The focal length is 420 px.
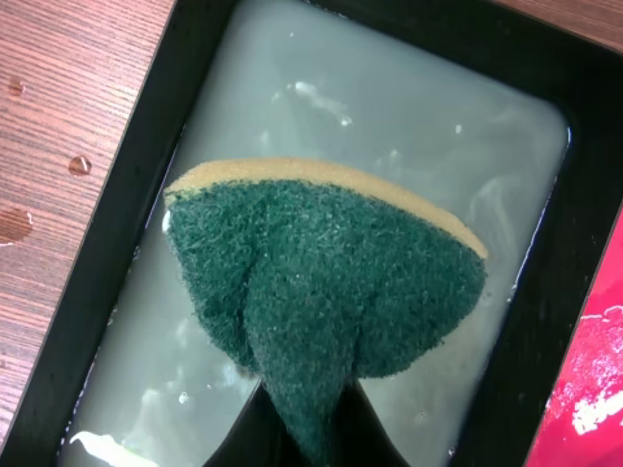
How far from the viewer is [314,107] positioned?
19.8 centimetres

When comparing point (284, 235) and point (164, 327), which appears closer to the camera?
point (284, 235)

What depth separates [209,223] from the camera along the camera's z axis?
67 millimetres

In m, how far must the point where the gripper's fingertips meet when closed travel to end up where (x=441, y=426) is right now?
0.134

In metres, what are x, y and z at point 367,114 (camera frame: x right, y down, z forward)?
(0.027, -0.056, 0.199)

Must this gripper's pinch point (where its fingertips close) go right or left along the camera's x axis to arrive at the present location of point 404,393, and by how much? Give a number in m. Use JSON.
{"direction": "right", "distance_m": 0.045}

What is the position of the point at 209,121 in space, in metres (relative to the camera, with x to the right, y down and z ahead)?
(-0.047, -0.052, 0.196)

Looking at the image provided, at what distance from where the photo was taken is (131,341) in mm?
194

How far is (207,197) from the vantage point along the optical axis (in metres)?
0.066

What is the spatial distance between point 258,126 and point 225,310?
0.456 feet

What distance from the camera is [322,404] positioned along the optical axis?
70 mm

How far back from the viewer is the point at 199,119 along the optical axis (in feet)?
0.642

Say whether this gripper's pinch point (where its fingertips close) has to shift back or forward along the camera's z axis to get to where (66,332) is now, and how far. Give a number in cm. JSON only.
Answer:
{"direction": "forward", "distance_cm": 6.8}

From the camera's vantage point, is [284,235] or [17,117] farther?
[17,117]

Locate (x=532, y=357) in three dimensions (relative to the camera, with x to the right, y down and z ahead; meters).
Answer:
(0.093, 0.052, 0.176)

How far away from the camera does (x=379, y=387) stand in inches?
7.81

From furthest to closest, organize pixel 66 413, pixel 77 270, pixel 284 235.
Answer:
pixel 66 413, pixel 77 270, pixel 284 235

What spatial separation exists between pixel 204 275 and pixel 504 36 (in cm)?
16.9

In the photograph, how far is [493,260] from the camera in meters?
0.200

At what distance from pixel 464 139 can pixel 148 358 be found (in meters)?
0.180

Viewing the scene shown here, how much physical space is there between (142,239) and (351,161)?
0.340 feet

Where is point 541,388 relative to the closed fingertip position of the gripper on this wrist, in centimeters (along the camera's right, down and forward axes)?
(9.2, 2.7, 7.0)

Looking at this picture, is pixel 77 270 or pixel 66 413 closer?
pixel 77 270

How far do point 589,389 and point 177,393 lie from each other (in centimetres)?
19.8

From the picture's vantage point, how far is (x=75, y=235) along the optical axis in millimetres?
197

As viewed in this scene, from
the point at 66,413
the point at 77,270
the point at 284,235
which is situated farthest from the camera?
the point at 66,413

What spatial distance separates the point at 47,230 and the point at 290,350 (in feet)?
0.580
